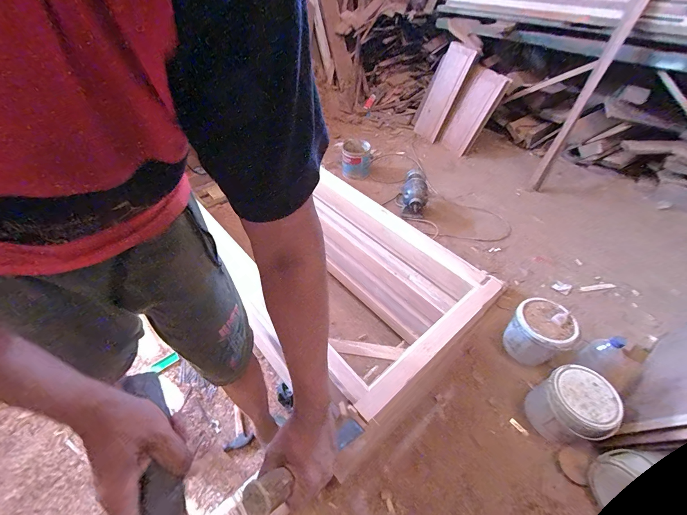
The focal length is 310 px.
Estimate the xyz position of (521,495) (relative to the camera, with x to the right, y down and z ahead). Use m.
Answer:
(0.537, 0.716, 0.928)

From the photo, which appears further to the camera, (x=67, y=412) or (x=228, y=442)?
(x=228, y=442)

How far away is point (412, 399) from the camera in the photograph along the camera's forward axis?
3.666 ft

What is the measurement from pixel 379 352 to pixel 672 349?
4.653 feet

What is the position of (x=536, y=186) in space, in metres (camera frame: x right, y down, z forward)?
(1.436, -0.530, 2.290)

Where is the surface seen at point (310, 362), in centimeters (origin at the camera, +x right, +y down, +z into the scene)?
(-4.0, 12.8, 37.3)

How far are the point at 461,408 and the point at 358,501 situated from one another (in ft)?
1.53

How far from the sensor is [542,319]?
1171 mm

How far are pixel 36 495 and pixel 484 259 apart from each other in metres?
2.00

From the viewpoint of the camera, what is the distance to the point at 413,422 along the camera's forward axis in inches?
42.12

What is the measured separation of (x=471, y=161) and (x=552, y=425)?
2.08 metres

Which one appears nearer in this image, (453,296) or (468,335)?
(453,296)

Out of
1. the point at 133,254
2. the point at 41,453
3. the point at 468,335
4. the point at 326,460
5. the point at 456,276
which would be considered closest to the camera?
the point at 326,460

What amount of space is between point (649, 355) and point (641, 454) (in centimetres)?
70.7

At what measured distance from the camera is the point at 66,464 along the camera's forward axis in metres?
0.95

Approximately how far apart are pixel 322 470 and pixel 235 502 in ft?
2.29

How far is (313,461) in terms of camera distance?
389 millimetres

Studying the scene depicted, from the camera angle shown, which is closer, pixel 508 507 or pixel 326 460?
pixel 326 460

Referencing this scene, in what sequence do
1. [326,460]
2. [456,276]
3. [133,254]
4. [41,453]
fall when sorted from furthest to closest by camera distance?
[41,453]
[456,276]
[133,254]
[326,460]

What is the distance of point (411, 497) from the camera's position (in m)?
0.93

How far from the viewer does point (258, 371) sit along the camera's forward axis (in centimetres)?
76.4

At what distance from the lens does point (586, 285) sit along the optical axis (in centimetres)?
159.3

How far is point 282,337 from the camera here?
38.0 centimetres
